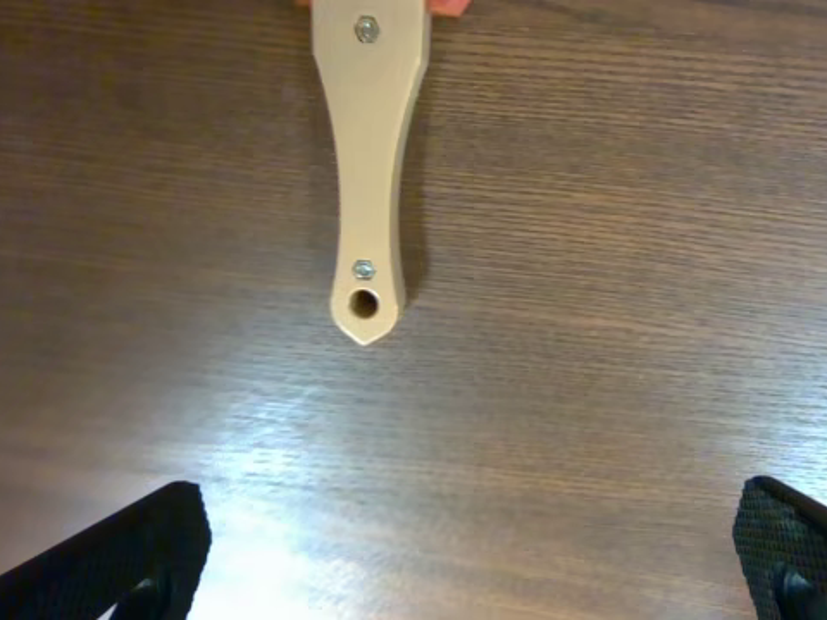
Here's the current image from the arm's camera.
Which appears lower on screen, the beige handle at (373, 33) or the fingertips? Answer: The fingertips
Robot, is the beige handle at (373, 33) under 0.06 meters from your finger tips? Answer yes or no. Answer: No
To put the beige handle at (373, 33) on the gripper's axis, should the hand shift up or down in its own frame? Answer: Up
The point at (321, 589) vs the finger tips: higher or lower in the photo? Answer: Lower
